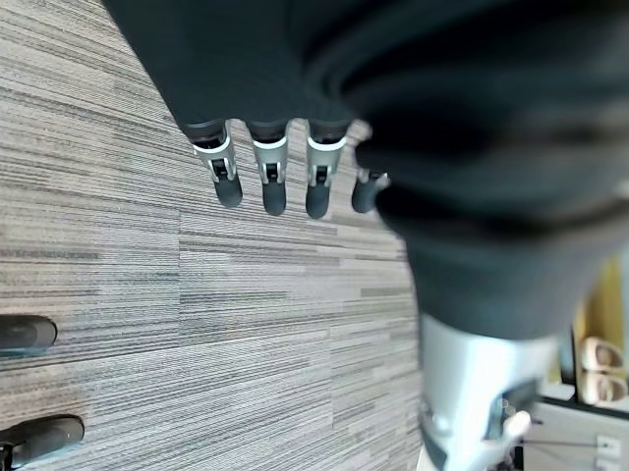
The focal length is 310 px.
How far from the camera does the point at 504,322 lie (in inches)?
2.70

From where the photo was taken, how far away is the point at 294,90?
0.075m

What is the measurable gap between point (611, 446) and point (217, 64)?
213.5 cm

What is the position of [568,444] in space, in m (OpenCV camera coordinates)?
(1.236, 0.962, 1.516)

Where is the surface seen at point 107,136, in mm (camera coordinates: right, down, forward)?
(-382, -209, 544)

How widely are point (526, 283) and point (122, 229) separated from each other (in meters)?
0.638

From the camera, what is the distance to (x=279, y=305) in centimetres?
78.1

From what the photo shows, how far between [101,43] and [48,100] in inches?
5.68

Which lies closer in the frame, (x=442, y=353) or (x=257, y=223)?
(x=442, y=353)

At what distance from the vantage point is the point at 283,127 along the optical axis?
0.357 feet

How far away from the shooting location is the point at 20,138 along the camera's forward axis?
1.535ft

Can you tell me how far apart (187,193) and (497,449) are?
658mm

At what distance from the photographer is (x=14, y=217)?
45.9 centimetres

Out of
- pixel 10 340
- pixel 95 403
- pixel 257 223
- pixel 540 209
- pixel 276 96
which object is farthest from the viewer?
pixel 257 223

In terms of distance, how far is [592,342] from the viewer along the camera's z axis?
3.254 feet

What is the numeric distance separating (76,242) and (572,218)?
64.2 centimetres

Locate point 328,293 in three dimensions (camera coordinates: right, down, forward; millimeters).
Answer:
(20, 118, 890)

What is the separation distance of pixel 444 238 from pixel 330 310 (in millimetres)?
844

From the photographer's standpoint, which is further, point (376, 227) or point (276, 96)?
point (376, 227)

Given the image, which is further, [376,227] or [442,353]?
[376,227]

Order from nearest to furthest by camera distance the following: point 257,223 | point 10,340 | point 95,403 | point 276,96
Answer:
point 276,96, point 10,340, point 95,403, point 257,223

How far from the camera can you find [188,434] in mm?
619

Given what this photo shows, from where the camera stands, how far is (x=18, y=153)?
465 mm
